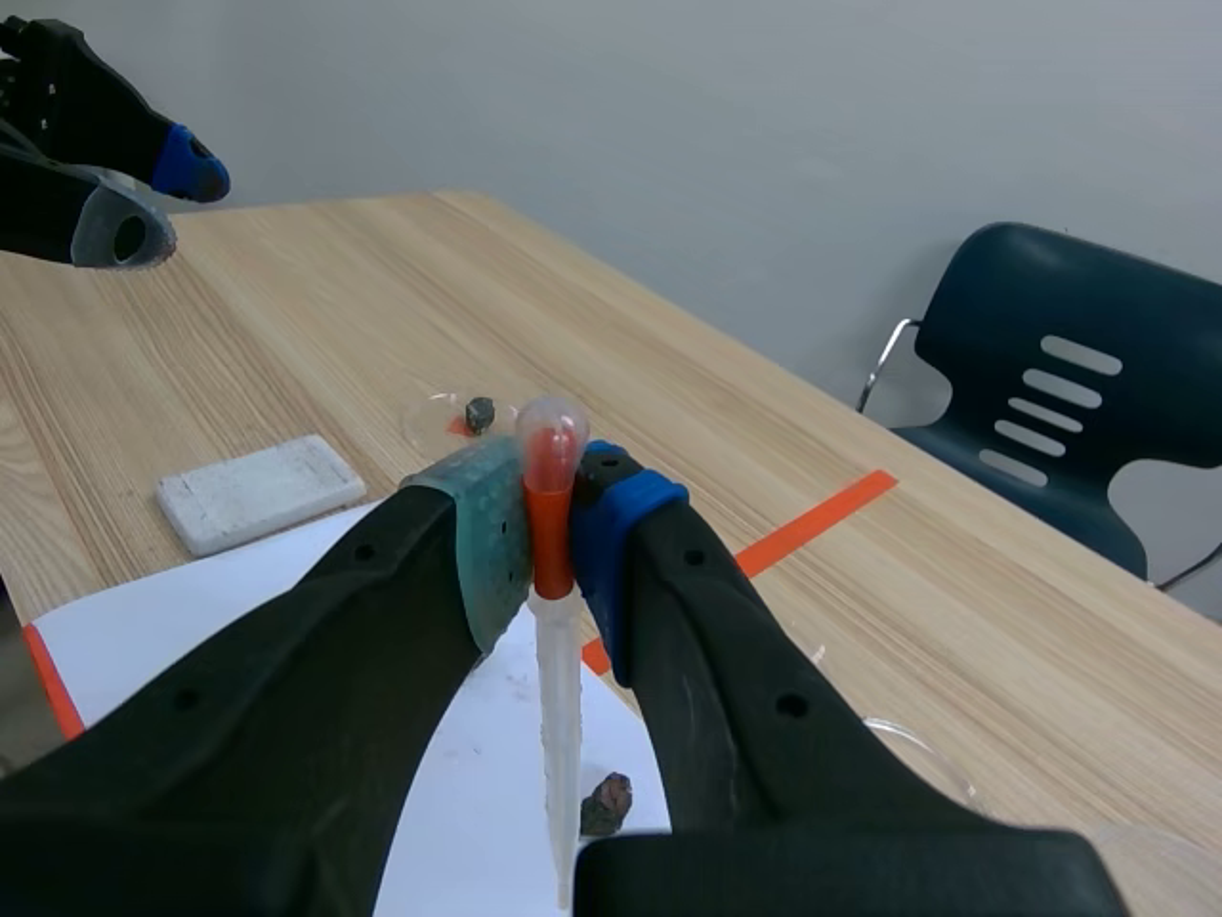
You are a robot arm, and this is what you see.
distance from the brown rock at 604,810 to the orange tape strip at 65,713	23.6 centimeters
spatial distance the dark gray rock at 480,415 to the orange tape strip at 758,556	21.7 centimeters
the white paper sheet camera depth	31.0 centimeters
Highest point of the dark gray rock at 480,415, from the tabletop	2.1 centimeters
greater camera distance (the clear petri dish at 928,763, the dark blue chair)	The dark blue chair
